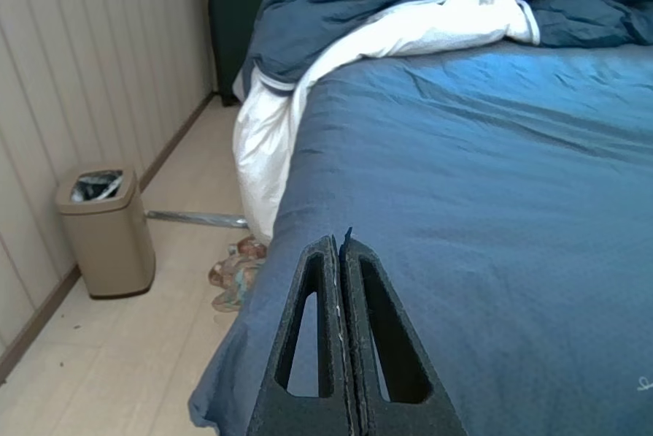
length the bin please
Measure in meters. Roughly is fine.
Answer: Roughly 0.32 metres.
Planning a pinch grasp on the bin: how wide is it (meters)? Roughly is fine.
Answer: Close to 0.18 metres.
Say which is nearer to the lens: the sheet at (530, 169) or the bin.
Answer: Looks like the sheet.
